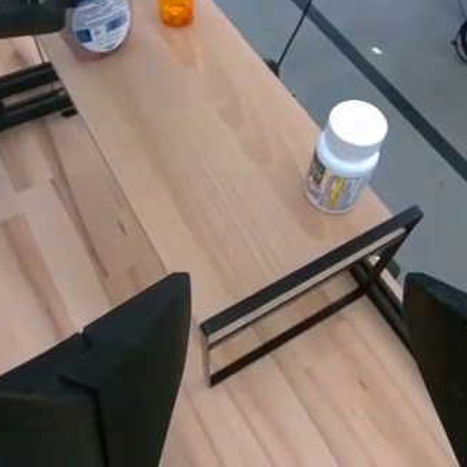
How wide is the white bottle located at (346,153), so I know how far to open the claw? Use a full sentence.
The real-world width of the white bottle located at (346,153) is close to 5 centimetres.
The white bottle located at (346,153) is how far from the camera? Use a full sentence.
The range from the camera to the white bottle located at (346,153) is 35 centimetres.
